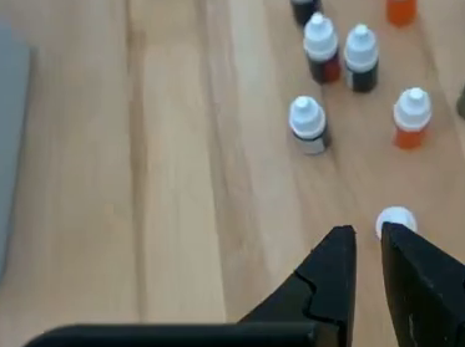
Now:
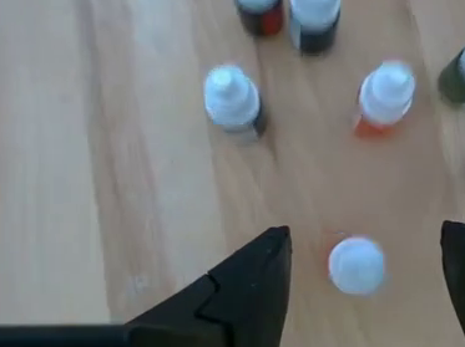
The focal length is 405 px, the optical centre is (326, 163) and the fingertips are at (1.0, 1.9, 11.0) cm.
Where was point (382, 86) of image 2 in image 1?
[407, 102]
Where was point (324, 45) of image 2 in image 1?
[370, 86]
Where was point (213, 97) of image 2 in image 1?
[295, 115]
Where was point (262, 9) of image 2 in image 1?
[324, 60]
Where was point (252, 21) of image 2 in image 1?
[318, 72]
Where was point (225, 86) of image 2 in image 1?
[303, 107]
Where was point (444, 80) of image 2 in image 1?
[459, 104]
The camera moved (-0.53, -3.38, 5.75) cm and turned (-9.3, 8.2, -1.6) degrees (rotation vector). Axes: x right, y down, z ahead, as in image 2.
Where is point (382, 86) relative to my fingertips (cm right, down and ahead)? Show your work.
In image 1: (407, 102)
Lens distortion: small
Without the rotation = (407, 102) rotated by (9.3, -8.2, 1.6) degrees = (352, 36)
Parallax in y = 36 - 86 = -50 px
Pixels from centre = 36 - 163 = -127 px
Depth = (focal length * move down - pixels from centre * move ahead) / parallax = (405 * (-3.38) - (-127) * 5.75) / (-50) = (-1368.9 - (-730.25)) / (-50) = -638.65 / (-50) = 12.8 cm
Right of the camera = (x - centre x) * depth / focal length = (382 - 326) * 12.8 / 405 = 1.8 cm
Down from the camera = (y - centre y) * depth / focal length = (86 - 163) * 12.8 / 405 = -2.4 cm
From the fingertips = (right, down, depth) - fingertips = (1.8, -2.4, 12.8) - (1.0, 1.9, 11.0) = (0.8, -4.3, 1.8) cm
Would closing now pinch that exact spot? no
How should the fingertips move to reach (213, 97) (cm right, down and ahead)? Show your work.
In image 1: (295, 115)
Lens distortion: small
Without the rotation = (295, 115) rotated by (9.3, -8.2, 1.6) degrees = (236, 43)
Parallax in y = 43 - 97 = -54 px
Pixels from centre = 43 - 163 = -120 px
Depth = (focal length * move down - pixels from centre * move ahead) / parallax = (405 * (-3.38) - (-120) * 5.75) / (-54) = (-1368.9 - (-690)) / (-54) = -678.9 / (-54) = 12.6 cm
Right of the camera = (x - centre x) * depth / focal length = (213 - 326) * 12.6 / 405 = -3.5 cm
Down from the camera = (y - centre y) * depth / focal length = (97 - 163) * 12.6 / 405 = -2.1 cm
From the fingertips = (right, down, depth) - fingertips = (-3.5, -2.1, 12.6) - (1.0, 1.9, 11.0) = (-4.5, -4.0, 1.6) cm
Would closing now pinch that exact spot? no
